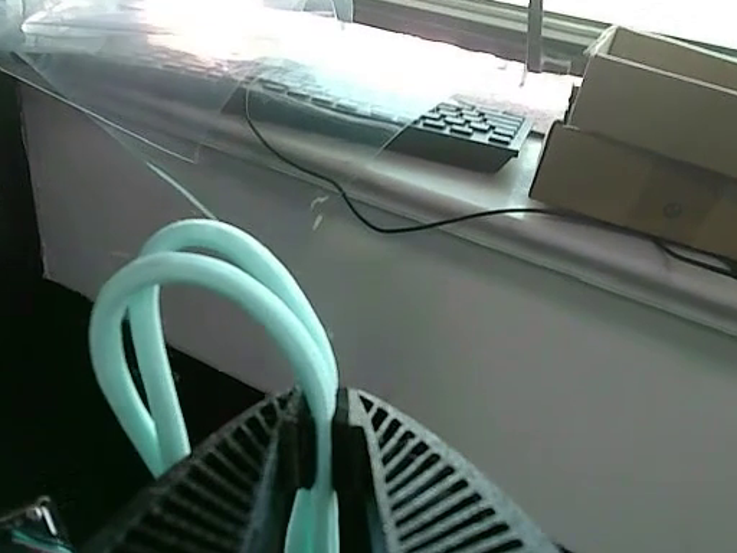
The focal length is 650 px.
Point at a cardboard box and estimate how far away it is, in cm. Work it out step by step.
Location: (602, 179)
Endpoints: (672, 240), (694, 167)
Size in pixels = sqrt((694 - 672)^2 + (240 - 167)^2) = 76 px
Real size: about 4.3 cm
Distance = focal length * real size / size in pixels = 650 * 4.3 / 76 = 36.8 cm
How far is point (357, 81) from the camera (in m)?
0.506
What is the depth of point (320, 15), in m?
0.579
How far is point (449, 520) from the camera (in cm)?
9.4
